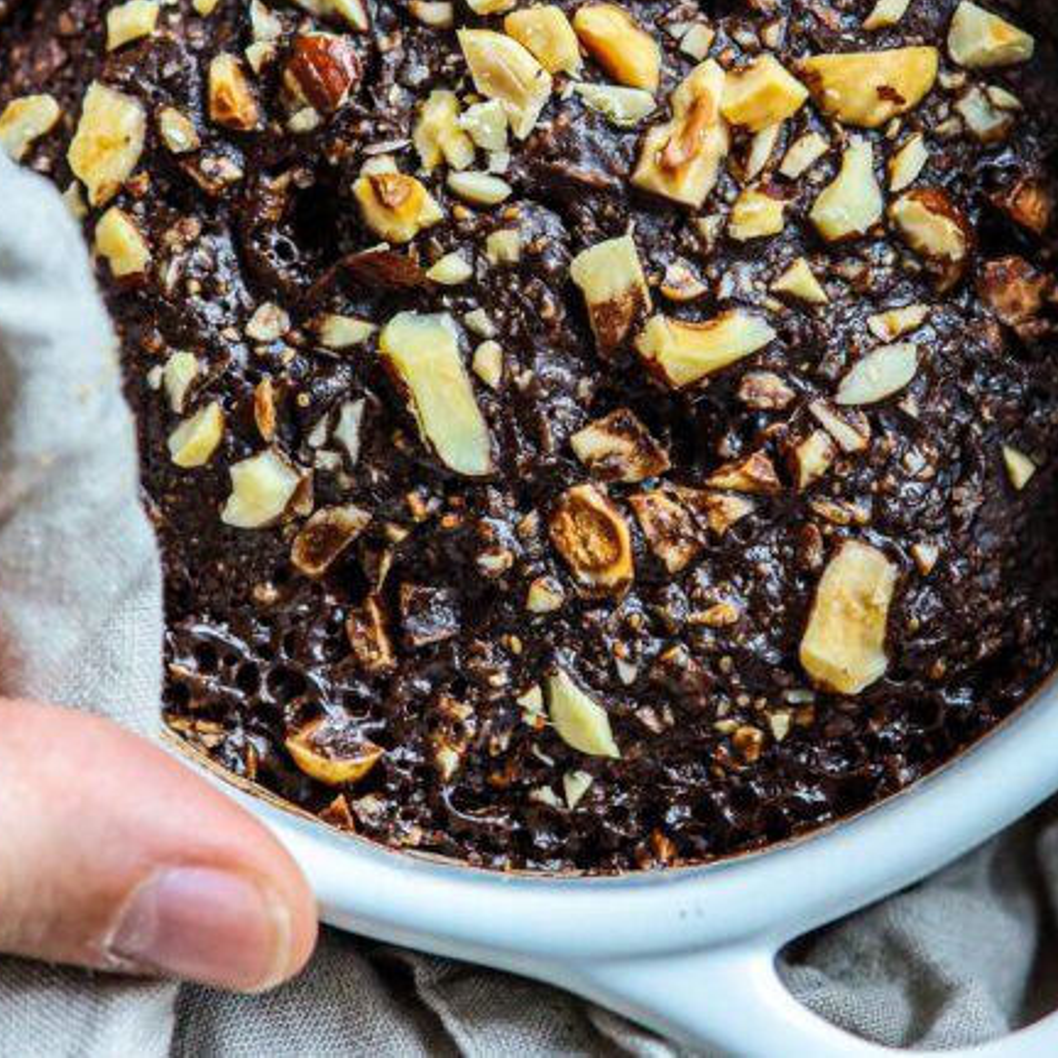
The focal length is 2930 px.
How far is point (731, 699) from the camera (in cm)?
23.3
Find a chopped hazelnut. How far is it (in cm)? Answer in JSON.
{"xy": [439, 388], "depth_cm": 22.8}
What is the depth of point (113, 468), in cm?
21.3
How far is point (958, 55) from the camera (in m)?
0.231
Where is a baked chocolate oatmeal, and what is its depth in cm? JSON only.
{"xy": [611, 221], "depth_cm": 22.9}
